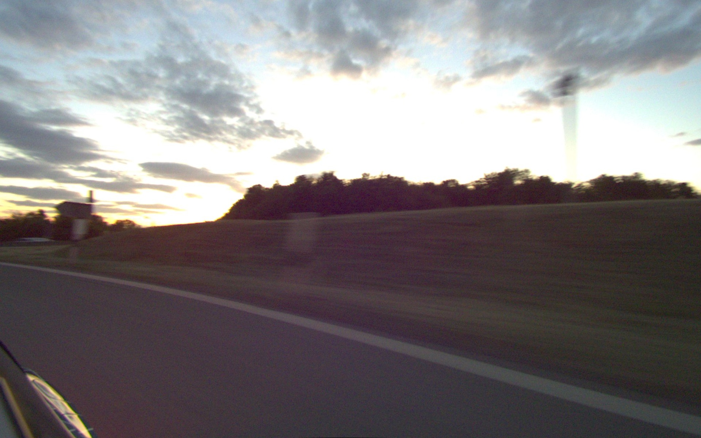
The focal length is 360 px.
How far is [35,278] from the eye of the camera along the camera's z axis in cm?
1017

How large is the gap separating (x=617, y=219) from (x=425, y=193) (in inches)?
2618

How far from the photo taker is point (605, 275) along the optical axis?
6.72m

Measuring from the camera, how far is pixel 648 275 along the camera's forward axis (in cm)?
634

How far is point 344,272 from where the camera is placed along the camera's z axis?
370 inches

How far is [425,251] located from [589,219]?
3959 mm

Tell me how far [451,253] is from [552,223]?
264 centimetres

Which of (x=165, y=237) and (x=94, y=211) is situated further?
(x=94, y=211)

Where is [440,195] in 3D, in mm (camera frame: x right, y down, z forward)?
(20592, -4663, 78945)

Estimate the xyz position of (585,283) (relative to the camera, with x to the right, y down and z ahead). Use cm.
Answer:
(439, 116, 663)

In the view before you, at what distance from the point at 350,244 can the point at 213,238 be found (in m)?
6.14

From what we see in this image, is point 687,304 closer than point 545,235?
Yes

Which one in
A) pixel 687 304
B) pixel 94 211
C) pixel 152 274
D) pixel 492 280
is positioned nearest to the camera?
pixel 687 304

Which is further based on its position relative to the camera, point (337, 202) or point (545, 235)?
point (337, 202)

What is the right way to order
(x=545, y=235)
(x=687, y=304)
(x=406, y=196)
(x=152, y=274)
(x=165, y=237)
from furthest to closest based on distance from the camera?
(x=406, y=196), (x=165, y=237), (x=152, y=274), (x=545, y=235), (x=687, y=304)

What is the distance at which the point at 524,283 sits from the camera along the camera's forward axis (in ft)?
23.1

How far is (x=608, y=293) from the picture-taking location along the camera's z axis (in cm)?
612

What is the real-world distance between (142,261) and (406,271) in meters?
10.5

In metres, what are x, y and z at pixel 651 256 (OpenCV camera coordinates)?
(5.86, 0.72, 6.96)

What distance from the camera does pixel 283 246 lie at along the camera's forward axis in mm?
12193

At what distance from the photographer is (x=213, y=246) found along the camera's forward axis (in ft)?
43.7

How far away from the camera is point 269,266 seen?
10837 millimetres

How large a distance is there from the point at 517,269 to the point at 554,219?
2.63 m
